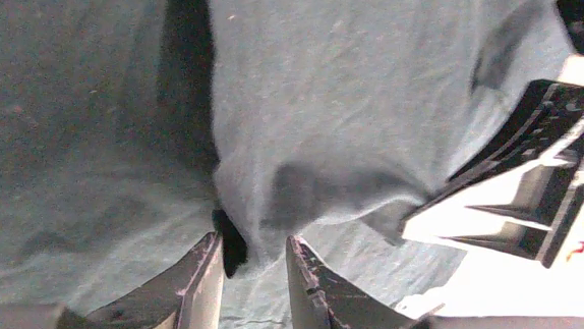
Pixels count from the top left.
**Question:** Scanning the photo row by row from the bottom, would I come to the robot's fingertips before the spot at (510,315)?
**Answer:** no

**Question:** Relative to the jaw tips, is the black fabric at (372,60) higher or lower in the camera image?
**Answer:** higher

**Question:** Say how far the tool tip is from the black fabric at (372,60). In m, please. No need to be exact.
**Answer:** around 0.11 m

